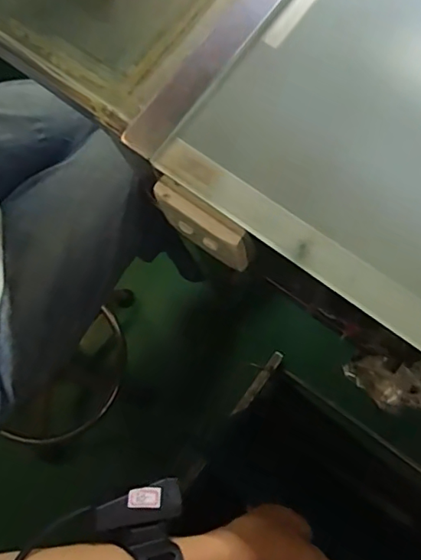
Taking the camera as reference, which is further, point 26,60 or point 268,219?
point 26,60

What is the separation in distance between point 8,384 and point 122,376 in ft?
2.153

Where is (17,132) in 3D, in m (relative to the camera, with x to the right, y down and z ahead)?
(-0.214, -0.165, 0.605)

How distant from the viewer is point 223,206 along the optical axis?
388 mm

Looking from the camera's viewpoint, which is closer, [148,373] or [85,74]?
[85,74]

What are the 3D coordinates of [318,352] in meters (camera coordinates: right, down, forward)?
(0.223, 0.148, 1.040)

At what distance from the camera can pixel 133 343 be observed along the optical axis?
1.148 m

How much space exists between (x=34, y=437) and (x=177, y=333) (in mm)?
340

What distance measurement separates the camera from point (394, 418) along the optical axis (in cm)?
99.0

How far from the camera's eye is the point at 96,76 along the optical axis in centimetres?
42.6

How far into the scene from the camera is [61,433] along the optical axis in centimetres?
106.3

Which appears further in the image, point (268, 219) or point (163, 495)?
point (163, 495)

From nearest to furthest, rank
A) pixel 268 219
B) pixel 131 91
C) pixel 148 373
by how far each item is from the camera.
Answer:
pixel 268 219, pixel 131 91, pixel 148 373

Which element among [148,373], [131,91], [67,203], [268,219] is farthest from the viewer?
[148,373]

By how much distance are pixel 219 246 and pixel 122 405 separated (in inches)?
29.18

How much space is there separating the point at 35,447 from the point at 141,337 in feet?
0.963

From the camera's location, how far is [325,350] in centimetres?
103.6

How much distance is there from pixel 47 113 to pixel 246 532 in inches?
19.60

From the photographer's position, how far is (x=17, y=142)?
60.5 centimetres

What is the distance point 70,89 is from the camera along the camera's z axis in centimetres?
43.2

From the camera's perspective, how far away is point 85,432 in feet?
3.563

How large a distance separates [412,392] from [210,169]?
0.236 metres

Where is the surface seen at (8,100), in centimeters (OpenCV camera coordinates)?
(-22.4, -20.2, 60.8)
